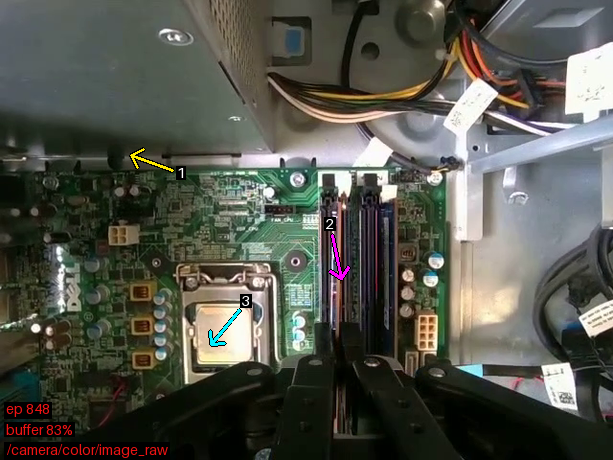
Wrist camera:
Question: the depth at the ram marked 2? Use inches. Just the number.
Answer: 7.3

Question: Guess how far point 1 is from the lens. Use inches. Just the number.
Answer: 8.0

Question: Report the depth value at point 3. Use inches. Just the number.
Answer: 7.9

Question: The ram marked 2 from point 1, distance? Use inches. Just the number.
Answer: 5.1

